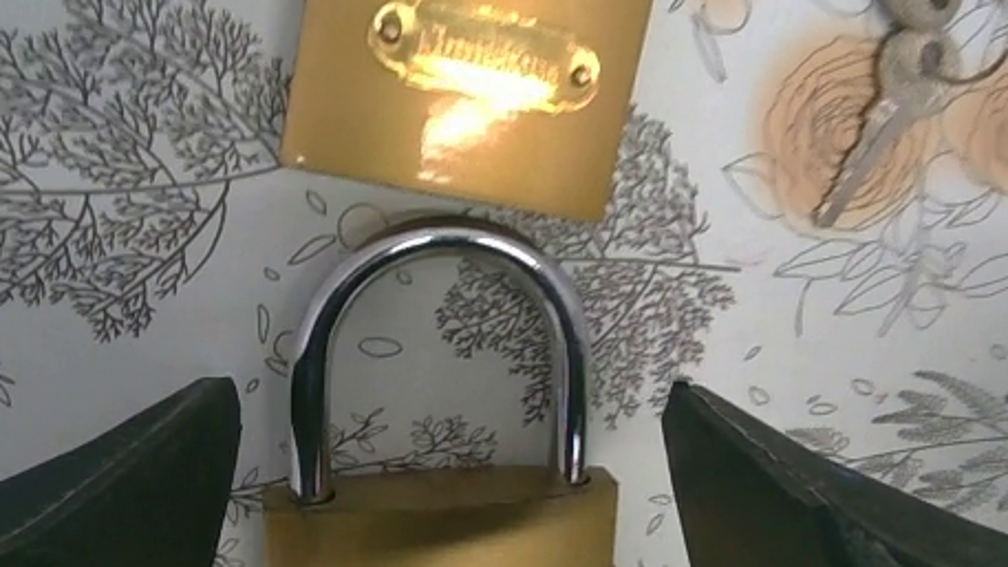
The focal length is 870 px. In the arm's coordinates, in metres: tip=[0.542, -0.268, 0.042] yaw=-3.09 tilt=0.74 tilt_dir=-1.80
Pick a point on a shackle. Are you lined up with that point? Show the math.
Shackle: pixel (444, 234)
Spot straight below the gripper: (431, 379)
Gap right in the picture ≈ 0.000 m
Gap up in the picture ≈ 0.028 m
Picture right, in the arm's axes = (cos(yaw), sin(yaw)) = (cos(-3.09), sin(-3.09)) = (-0.999, -0.052)
Picture up, in the arm's axes = (-sin(yaw), cos(yaw)) = (0.052, -0.999)
Move = gap right * picture right + gap up * picture up = 0.000 * (-0.999, -0.052) + 0.028 * (0.052, -0.999) = (0.001, -0.028) m
Goal = tip + move = (0.542, -0.268) + (0.001, -0.028) = (0.543, -0.296) m
Length of the move = sqrt(0.001^2 + (-0.028)^2) = 0.028 m
Lined up (within 0.02 m)? 0.028 >= 0.02, so no
